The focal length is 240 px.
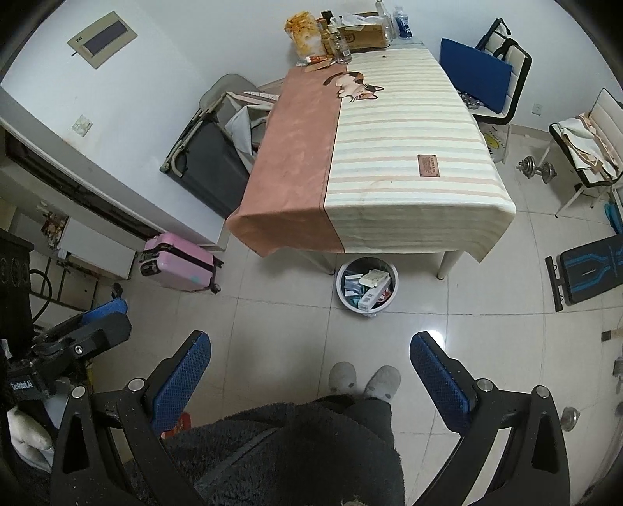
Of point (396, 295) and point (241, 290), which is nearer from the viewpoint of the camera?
point (396, 295)

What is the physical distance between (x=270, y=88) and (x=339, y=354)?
1678 mm

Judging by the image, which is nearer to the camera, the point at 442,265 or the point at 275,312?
the point at 442,265

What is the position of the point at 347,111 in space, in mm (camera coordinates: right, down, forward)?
(121, -495, 664)

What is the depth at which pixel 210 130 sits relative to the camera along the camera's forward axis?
117.0 cm

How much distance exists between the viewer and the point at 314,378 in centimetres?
109.0

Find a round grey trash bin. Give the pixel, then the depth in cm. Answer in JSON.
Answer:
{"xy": [348, 304], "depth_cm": 91.6}

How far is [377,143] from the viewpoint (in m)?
0.57

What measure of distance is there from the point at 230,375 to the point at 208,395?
0.25 meters

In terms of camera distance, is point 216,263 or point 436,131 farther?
point 216,263

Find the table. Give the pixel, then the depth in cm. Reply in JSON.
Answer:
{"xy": [389, 164], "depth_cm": 53.6}

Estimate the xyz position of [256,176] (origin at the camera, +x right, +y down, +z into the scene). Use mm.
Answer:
(-162, -264, 684)

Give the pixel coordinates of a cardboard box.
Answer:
(361, 33)

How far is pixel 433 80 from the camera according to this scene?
601 millimetres

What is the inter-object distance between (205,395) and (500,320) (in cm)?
172.4

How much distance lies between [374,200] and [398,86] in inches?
21.10

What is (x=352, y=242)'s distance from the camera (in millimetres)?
699

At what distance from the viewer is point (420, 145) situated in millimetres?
526

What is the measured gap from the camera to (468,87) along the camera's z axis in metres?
0.82

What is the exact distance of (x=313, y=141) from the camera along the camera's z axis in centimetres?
65.7
